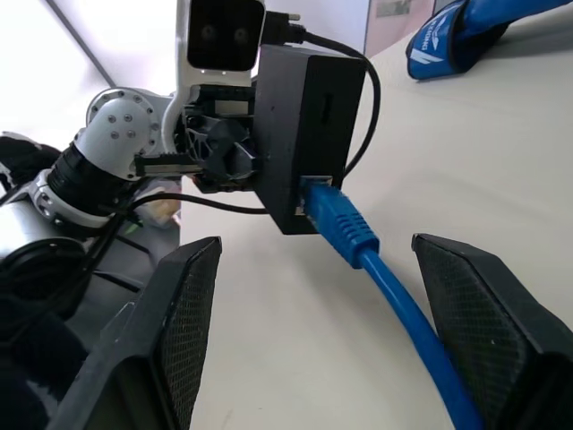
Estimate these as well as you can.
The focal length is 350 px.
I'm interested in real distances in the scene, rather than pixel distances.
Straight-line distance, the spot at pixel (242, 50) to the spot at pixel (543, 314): 7.5 inches.
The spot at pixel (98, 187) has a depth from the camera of 11.2 inches.
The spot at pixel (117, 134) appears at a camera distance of 10.5 inches.
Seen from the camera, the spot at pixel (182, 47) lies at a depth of 7.7 inches.
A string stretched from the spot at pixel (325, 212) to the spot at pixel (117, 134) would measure 8.3 inches.
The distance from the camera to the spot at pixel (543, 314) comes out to 2.4 inches.
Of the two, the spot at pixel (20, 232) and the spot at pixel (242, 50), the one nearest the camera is the spot at pixel (242, 50).
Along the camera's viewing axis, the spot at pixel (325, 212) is 4.7 inches out.
